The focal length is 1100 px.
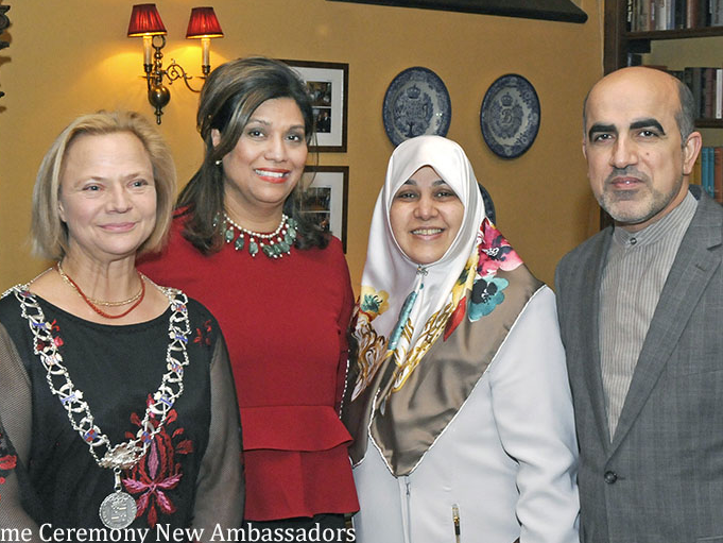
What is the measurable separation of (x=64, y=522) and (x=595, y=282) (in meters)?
1.04

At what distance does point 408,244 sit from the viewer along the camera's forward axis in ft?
7.07

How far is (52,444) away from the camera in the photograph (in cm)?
188

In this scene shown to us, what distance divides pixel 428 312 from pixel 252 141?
0.51m

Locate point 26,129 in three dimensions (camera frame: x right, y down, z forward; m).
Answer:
(-1.29, -0.55, 4.28)

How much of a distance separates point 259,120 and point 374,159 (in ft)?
9.92

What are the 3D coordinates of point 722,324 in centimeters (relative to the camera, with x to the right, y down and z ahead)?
(60, 9, 179)

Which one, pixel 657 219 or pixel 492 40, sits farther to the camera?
pixel 492 40

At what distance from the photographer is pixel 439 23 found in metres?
5.54

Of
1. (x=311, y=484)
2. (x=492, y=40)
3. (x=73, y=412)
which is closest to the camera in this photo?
(x=73, y=412)

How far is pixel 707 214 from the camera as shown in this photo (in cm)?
191

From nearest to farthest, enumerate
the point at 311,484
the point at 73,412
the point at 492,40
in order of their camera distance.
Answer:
the point at 73,412, the point at 311,484, the point at 492,40

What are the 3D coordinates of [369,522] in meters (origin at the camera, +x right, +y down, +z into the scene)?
(0.02, 0.50, 2.19)

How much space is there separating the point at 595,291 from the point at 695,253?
21 cm

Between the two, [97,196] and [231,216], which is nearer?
[97,196]

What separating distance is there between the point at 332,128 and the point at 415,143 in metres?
3.01

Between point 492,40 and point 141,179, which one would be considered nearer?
point 141,179

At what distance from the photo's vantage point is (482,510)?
6.74ft

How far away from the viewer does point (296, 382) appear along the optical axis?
2.24 m

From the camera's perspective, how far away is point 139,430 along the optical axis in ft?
6.32

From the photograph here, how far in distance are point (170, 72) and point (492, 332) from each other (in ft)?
9.61

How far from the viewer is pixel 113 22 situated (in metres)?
4.48

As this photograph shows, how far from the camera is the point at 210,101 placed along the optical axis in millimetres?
2294
